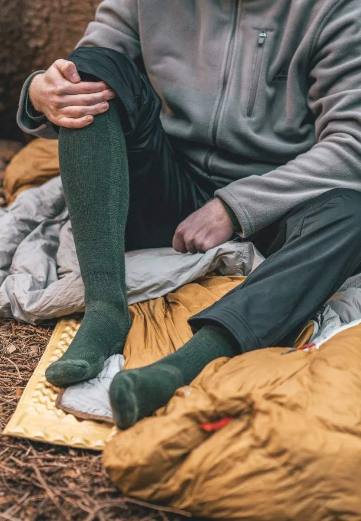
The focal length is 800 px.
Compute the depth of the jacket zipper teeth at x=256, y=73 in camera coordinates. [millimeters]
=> 1345 mm
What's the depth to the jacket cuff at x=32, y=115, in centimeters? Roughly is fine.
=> 134 cm
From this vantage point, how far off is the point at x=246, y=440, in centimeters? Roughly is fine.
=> 96 cm
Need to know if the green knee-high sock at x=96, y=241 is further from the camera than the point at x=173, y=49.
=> No
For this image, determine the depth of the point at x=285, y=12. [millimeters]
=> 1324 mm
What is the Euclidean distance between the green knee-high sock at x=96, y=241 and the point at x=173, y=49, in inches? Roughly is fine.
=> 16 in
